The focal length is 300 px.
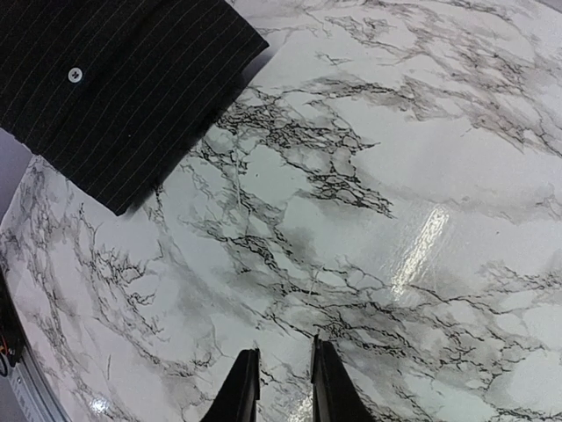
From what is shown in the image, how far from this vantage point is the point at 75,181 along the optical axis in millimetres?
220

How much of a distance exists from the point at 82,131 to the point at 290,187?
17.3 cm

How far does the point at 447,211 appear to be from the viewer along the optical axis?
0.610 ft

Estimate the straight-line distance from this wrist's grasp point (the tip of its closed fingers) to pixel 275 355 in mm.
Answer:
117

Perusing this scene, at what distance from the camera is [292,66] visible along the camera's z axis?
0.877 feet

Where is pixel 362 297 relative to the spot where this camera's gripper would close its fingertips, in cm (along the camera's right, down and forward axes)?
(5.8, 0.8, 9.7)

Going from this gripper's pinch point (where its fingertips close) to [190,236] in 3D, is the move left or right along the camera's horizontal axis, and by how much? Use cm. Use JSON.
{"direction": "left", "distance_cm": 7.2}

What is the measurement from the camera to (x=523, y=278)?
0.503ft

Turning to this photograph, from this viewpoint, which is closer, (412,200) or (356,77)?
(412,200)

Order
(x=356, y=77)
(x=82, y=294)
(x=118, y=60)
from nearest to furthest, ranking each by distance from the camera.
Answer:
(x=118, y=60) → (x=356, y=77) → (x=82, y=294)

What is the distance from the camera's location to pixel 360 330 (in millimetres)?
185

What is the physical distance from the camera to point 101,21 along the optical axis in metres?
0.168

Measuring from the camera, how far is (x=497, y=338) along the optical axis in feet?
0.490

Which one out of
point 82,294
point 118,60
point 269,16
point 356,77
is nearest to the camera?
point 118,60

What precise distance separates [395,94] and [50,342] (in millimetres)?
468

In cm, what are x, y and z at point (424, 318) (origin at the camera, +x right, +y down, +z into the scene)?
(9.8, 7.2, 17.2)

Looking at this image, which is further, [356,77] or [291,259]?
[356,77]

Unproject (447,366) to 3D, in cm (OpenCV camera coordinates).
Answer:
(11.3, 10.3, 15.7)

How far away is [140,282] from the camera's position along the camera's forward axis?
0.256 metres

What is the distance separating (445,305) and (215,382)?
0.581 feet

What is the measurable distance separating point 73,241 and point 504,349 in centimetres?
43.2

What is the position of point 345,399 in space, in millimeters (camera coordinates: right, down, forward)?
(17, 45, 61)

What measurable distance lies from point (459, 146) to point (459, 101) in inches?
1.66

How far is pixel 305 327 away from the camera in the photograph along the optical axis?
198 millimetres

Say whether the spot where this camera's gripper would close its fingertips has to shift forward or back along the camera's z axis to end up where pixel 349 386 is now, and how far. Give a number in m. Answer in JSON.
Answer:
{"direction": "back", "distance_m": 0.027}

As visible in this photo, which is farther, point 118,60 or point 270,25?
point 270,25
